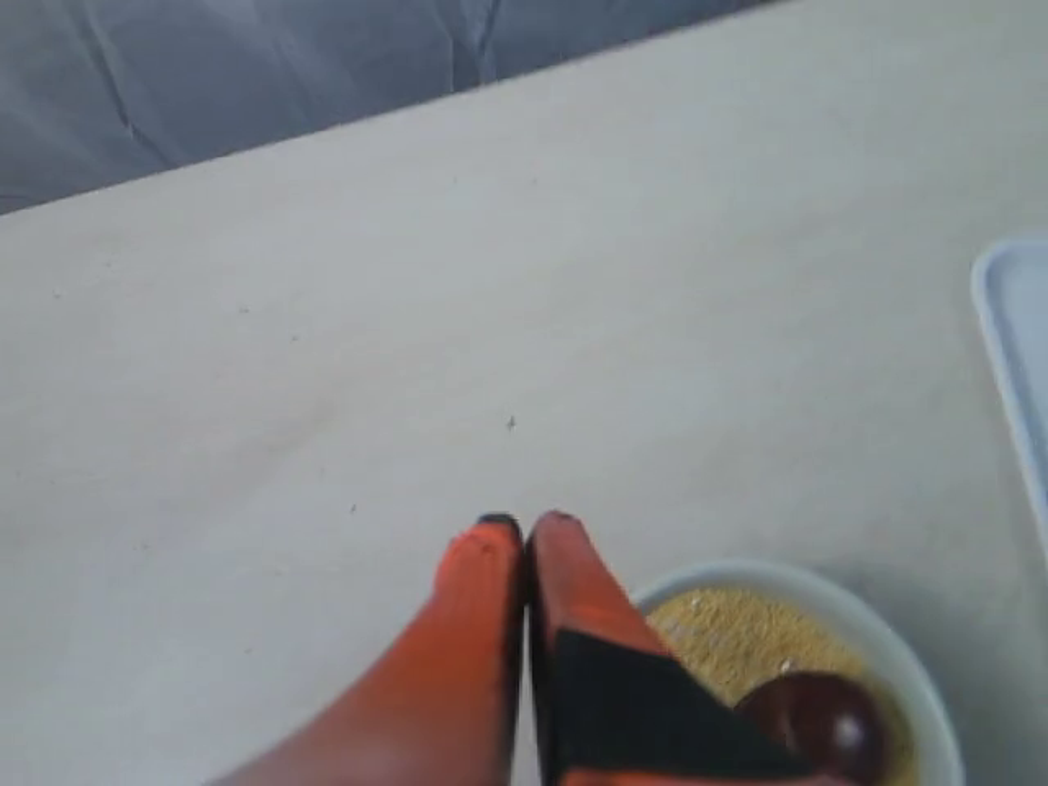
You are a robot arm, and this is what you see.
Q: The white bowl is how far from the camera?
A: 28.7 centimetres
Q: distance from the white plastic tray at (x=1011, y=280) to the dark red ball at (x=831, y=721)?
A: 24.4 centimetres
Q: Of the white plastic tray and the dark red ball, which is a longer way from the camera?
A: The white plastic tray
